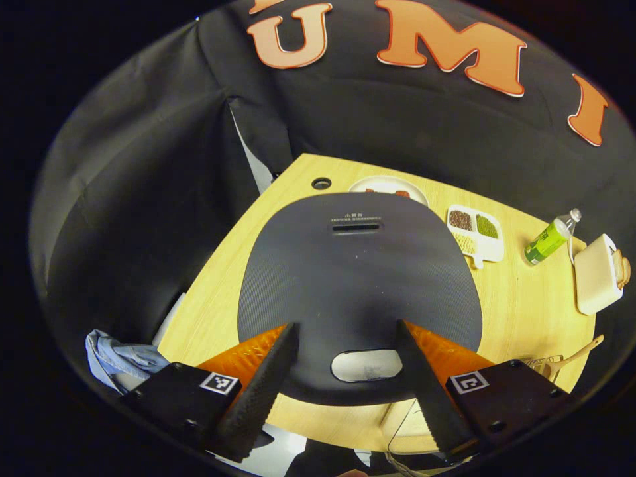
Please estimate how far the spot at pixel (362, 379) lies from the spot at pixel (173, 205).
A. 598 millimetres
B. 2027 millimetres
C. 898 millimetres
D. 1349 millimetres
C
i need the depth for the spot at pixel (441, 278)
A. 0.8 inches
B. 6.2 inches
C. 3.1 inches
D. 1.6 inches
B
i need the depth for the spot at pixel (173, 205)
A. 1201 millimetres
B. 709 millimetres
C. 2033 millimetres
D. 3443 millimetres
B
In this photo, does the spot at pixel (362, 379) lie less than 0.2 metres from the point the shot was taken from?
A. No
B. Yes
B
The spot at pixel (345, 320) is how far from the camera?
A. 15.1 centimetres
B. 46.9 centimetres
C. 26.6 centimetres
A
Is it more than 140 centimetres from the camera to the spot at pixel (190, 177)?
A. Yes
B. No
B
